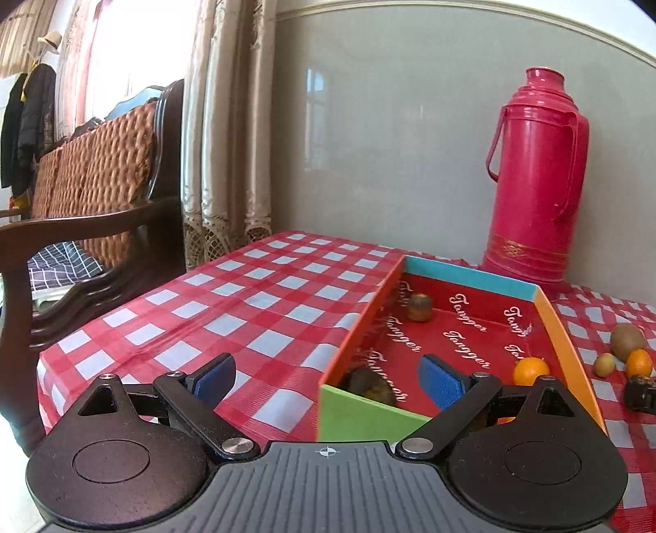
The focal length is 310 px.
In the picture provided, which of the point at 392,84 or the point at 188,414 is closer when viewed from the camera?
the point at 188,414

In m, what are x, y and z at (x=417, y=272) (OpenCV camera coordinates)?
(0.100, -0.013, 0.335)

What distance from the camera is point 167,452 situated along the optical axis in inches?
2.08

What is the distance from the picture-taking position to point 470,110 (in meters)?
0.452

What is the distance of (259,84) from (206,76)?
113 mm

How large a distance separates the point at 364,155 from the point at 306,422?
20.54 inches

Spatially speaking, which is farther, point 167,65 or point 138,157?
point 167,65

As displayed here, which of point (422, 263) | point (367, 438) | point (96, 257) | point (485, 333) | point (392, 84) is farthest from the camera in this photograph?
point (96, 257)

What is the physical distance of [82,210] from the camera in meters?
0.767

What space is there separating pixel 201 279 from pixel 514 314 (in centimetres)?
39.0

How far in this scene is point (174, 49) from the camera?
28.96 inches

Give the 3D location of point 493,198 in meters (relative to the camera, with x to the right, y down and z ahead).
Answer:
(0.300, -0.156, 0.487)

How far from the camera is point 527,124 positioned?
314mm

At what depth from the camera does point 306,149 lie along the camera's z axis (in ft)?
2.012

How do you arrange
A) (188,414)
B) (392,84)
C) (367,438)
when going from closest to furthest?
(188,414) < (367,438) < (392,84)

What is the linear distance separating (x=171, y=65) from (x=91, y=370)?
3.494ft

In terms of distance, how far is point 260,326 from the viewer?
29.0 centimetres

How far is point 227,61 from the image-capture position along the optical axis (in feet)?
1.544

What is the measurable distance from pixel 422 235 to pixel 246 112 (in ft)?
1.440

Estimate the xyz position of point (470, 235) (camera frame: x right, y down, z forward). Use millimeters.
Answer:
(265, -91, 526)

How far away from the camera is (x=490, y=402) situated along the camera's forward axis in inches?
3.06

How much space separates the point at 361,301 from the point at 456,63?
1.584ft

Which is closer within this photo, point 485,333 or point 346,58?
point 485,333
